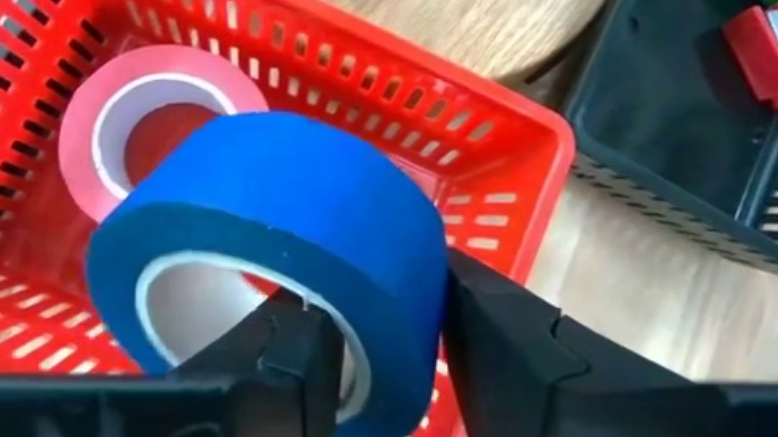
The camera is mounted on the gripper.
Rebuilding this photo as paper cutout layers, should the pink tape roll at (170, 77) be placed behind the blue tape roll at (275, 200)?
Answer:
yes
When handing tools across in bottom-to-top image order, which of the pink tape roll at (170, 77) or the blue tape roll at (275, 200) passes over first?
Answer:
the blue tape roll
Would a person facing the camera need to reach to their right to get the pink tape roll at (170, 77)?
Answer:
yes
